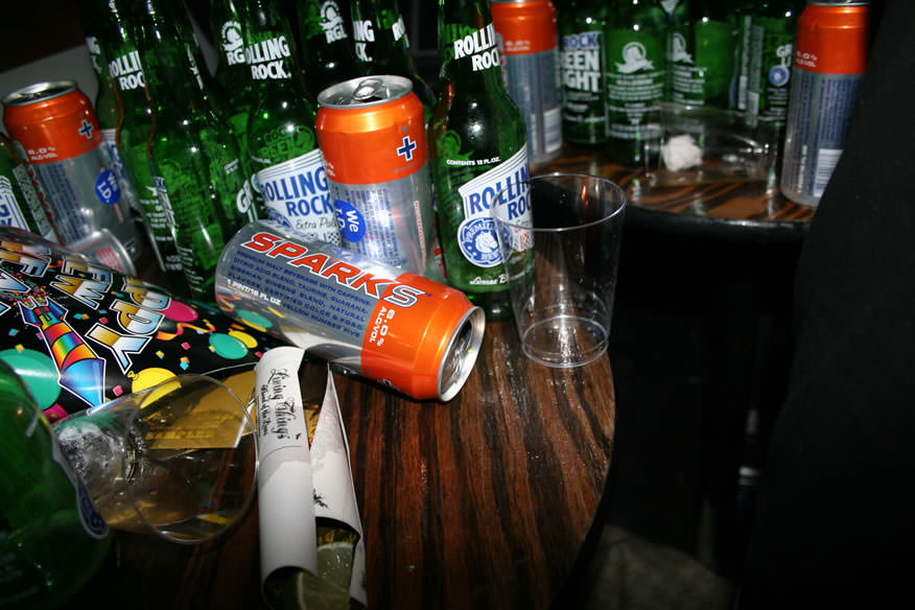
Q: Quick question, how long is the can top at (365, 91)?
Options: 0.027 metres | 0.014 metres | 0.053 metres
A: 0.053 metres
Q: How long is the aluminum can at (350, 310) physically?
Options: 0.283 metres | 0.149 metres | 0.079 metres | 0.537 metres
A: 0.149 metres
Q: What's the straight distance from the aluminum can at (350, 310) over to the can top at (365, 91)?
Options: 0.124 metres | 0.068 metres
A: 0.124 metres
